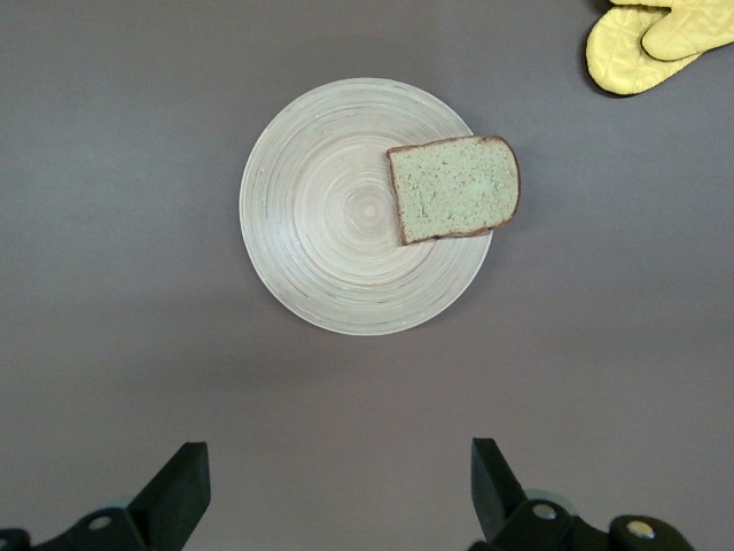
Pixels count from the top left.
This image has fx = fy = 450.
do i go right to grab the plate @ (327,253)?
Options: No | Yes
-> No
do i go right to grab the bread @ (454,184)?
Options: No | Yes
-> Yes
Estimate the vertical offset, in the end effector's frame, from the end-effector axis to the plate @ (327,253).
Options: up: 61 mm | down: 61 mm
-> up: 61 mm
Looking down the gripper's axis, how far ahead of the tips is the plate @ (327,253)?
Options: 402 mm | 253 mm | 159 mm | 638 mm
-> 402 mm
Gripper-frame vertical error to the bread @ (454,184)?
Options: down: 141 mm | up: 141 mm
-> up: 141 mm
